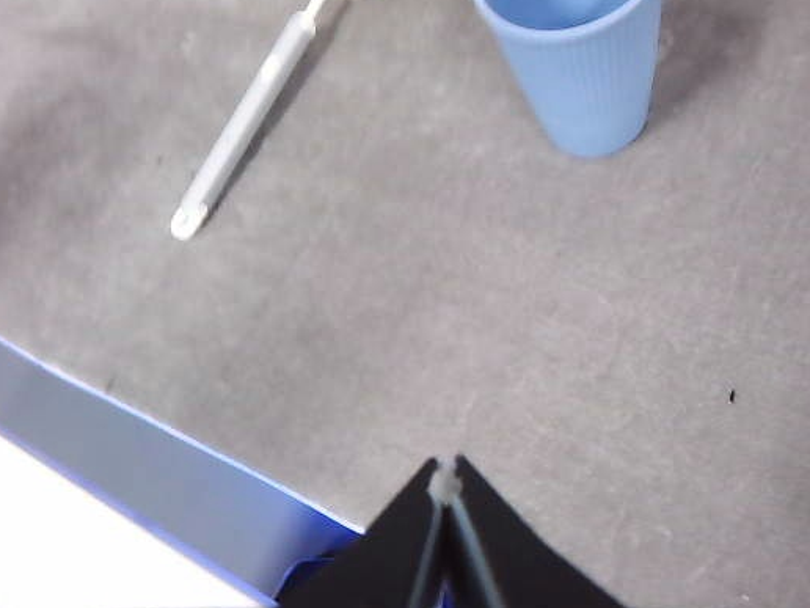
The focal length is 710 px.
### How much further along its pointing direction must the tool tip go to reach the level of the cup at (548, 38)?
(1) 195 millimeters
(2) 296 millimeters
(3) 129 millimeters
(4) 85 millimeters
1

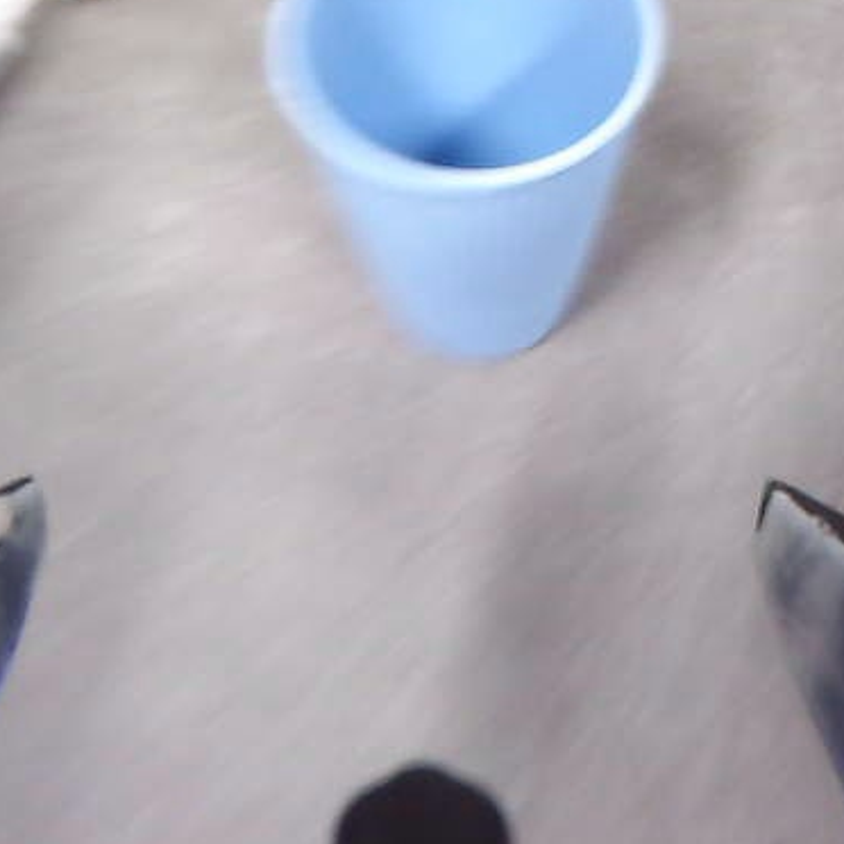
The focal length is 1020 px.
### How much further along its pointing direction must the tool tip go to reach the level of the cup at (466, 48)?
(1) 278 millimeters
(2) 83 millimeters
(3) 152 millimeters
3

